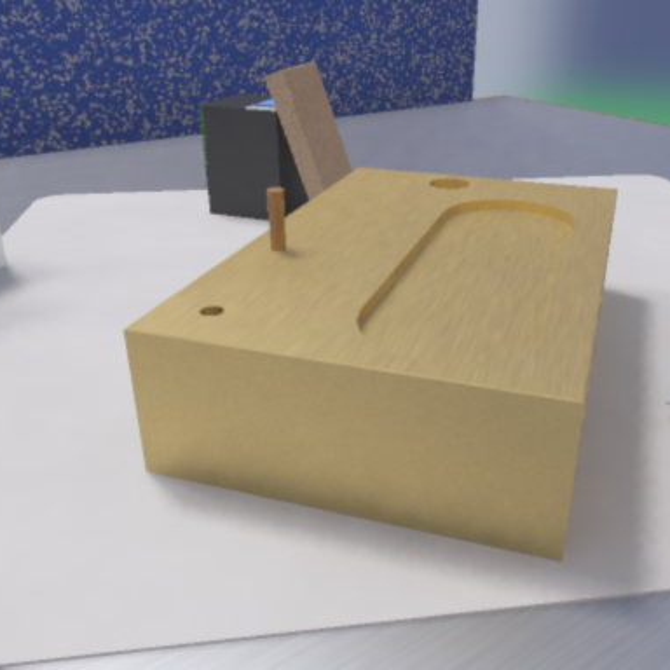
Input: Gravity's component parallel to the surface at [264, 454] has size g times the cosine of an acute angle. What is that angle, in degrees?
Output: 0°
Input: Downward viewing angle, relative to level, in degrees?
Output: 26°
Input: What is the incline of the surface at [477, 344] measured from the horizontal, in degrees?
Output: 0°
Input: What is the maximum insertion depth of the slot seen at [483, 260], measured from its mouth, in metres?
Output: 0.004 m
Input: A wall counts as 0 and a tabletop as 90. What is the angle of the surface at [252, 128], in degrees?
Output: 0°
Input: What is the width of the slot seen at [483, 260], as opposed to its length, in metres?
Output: 0.050 m
